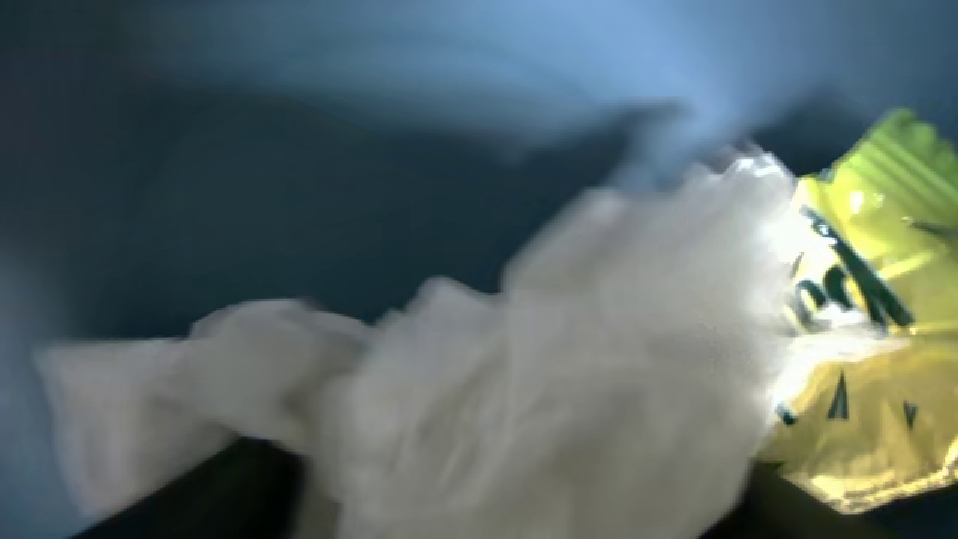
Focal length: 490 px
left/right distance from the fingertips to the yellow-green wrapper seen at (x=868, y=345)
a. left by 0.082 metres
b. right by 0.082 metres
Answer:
b. right by 0.082 metres
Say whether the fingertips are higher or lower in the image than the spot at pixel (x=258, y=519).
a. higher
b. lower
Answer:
a. higher
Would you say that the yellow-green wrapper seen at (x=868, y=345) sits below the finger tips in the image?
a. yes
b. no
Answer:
b. no
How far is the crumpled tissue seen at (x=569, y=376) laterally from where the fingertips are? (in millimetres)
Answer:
right by 14 millimetres
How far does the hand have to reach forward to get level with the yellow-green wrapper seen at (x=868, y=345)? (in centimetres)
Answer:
1.4 centimetres
